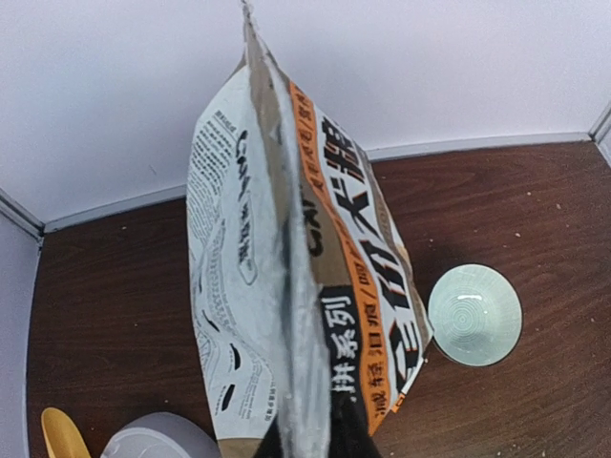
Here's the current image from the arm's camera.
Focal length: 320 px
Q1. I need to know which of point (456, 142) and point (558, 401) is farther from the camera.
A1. Point (456, 142).

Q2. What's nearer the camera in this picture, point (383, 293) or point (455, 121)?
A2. Point (383, 293).

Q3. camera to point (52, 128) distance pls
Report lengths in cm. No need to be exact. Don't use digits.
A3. Thirty-two centimetres.

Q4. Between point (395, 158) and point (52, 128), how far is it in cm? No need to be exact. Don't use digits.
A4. Fifty-one centimetres.

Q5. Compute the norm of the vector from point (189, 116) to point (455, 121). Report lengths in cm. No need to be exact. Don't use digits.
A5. Thirty-nine centimetres.

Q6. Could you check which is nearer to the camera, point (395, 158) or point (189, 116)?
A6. Point (189, 116).

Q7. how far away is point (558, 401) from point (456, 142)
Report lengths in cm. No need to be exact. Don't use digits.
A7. Forty-one centimetres.

